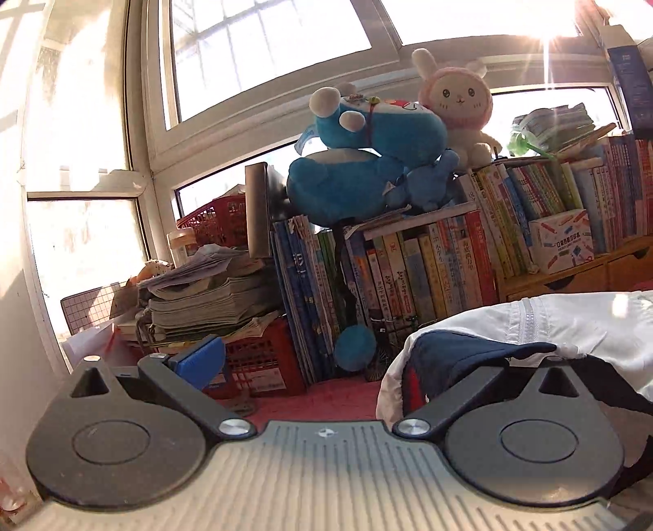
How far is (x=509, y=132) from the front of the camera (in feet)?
1.732

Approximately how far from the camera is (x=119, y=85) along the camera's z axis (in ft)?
2.141

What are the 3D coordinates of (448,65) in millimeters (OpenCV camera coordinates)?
(283, -460, 548)

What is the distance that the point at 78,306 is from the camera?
46.6 centimetres

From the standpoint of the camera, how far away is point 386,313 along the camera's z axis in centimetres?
51.4

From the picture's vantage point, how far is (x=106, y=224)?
23.80 inches

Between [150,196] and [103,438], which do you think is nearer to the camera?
[103,438]

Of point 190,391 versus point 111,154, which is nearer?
point 190,391

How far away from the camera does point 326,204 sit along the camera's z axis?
0.494 meters

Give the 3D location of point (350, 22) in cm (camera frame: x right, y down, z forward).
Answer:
(6.6, -65.2, 62.4)

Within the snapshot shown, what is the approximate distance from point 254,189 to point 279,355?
28.1 cm

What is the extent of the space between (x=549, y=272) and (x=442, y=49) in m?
0.546

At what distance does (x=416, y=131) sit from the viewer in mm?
458

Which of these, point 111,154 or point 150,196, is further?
point 150,196

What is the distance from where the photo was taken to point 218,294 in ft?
1.481

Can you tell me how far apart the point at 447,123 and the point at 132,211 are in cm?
80.1

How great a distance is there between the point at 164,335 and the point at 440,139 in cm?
60.0
